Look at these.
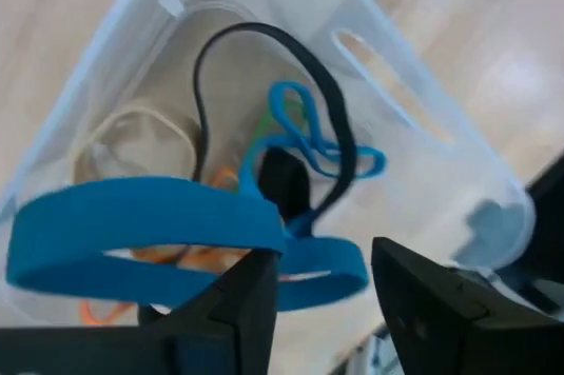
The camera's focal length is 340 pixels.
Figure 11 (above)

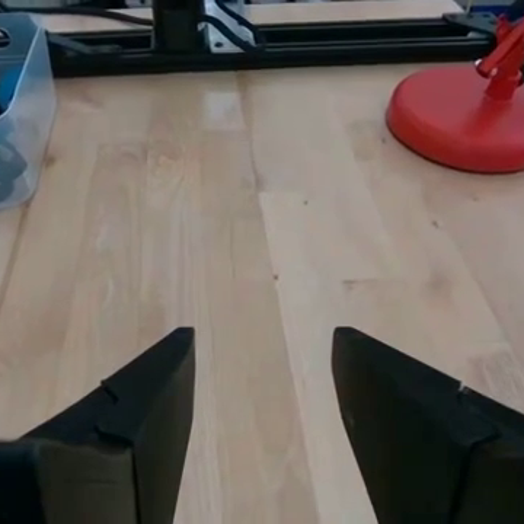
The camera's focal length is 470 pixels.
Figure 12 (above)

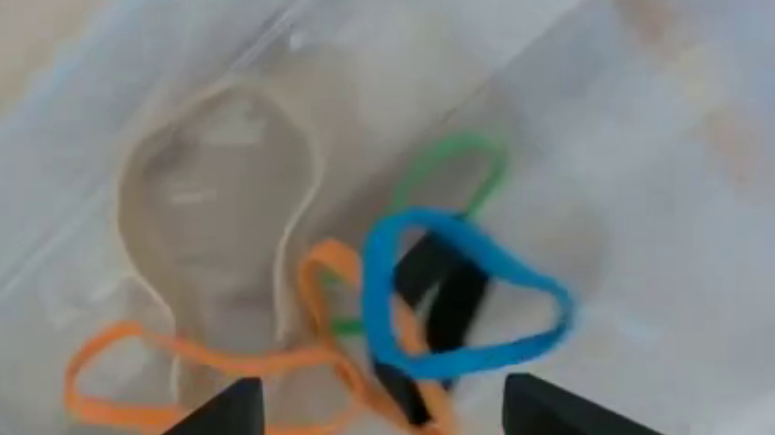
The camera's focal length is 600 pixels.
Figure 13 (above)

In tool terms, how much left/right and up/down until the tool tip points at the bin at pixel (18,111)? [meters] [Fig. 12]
0.162 metres to the left / 0.040 metres up
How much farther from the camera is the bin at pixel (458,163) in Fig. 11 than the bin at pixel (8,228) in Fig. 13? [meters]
0.037 metres
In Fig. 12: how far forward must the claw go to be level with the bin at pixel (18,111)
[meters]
~0.277 metres
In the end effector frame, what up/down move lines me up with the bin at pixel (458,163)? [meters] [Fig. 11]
0.001 metres up
